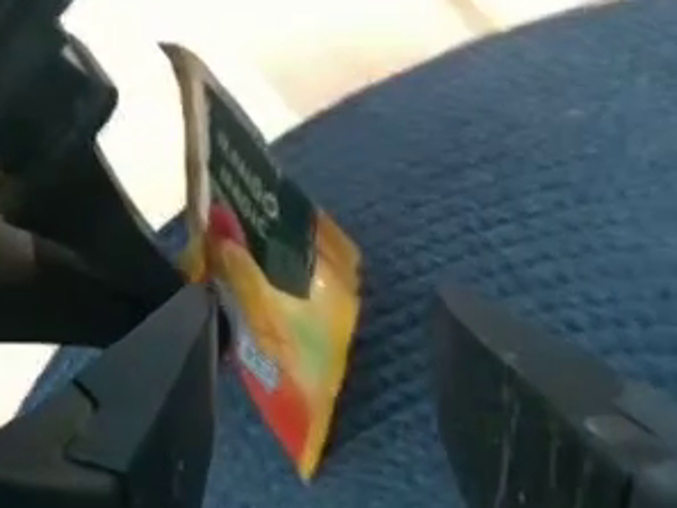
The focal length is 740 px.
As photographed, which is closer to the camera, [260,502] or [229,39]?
[260,502]

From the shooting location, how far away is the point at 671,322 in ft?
0.456

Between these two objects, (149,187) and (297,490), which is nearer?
(297,490)

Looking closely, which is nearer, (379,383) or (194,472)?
(194,472)

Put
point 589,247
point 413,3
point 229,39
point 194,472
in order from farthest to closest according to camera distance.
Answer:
point 229,39, point 413,3, point 589,247, point 194,472

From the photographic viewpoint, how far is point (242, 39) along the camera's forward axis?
20.5 centimetres

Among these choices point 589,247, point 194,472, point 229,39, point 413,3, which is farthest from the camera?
point 229,39

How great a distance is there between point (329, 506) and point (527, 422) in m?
0.090

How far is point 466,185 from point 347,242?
28 millimetres

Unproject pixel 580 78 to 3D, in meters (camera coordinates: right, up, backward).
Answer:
(0.050, 0.037, -0.158)

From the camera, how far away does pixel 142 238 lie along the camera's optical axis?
168 mm

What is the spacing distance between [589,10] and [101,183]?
0.111m

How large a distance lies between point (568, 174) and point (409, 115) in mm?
39

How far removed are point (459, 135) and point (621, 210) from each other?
0.124 ft

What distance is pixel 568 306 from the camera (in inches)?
5.80

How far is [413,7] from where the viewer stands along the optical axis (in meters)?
0.181

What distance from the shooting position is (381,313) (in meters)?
0.164

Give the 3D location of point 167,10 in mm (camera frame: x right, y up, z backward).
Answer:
(-54, 77, -223)

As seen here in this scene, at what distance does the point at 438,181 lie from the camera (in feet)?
0.544

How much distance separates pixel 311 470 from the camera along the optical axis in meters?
0.161

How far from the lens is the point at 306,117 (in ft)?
0.614

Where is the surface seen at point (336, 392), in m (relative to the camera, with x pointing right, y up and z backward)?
(-0.001, -0.030, -0.162)

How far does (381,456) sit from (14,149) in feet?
0.316
